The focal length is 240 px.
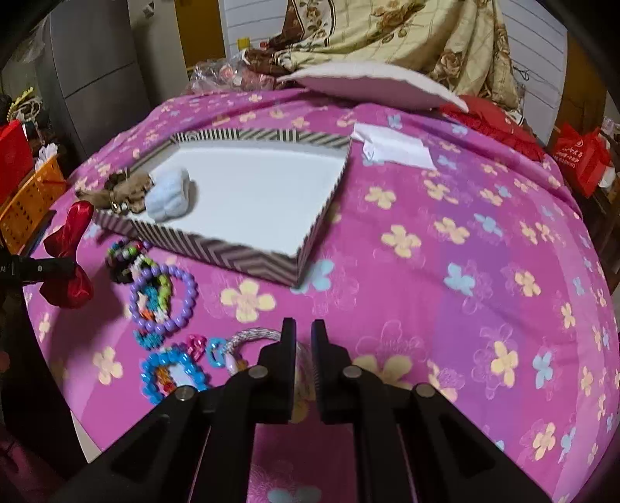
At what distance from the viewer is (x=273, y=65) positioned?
0.688 metres

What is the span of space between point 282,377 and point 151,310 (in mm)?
156

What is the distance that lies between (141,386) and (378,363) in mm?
187

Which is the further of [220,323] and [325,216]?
[325,216]

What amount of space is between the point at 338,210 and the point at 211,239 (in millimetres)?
136

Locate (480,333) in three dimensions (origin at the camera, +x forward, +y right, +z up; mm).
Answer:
(153, 156, -59)

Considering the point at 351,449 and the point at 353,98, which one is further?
the point at 353,98

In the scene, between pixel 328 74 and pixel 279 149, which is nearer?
pixel 279 149

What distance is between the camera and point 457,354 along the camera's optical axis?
0.147m

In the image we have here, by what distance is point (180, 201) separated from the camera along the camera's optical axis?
231 millimetres

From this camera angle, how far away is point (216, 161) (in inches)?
12.91

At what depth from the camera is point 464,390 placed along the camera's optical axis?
0.128 metres

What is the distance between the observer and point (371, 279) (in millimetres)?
194

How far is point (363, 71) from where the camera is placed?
0.377 m

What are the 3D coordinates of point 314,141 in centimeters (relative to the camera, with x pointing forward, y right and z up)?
(30.6, 2.3, 17.6)

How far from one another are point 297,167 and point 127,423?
0.343 metres

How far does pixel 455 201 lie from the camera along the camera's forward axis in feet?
0.836

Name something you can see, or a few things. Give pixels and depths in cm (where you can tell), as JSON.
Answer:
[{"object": "floral blanket", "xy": [387, 35]}, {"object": "silvery braided bracelet", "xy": [252, 334]}, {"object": "red bow", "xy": [69, 252]}, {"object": "orange basket", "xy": [30, 197]}, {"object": "folded white paper", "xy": [395, 149], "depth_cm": 31.8}]
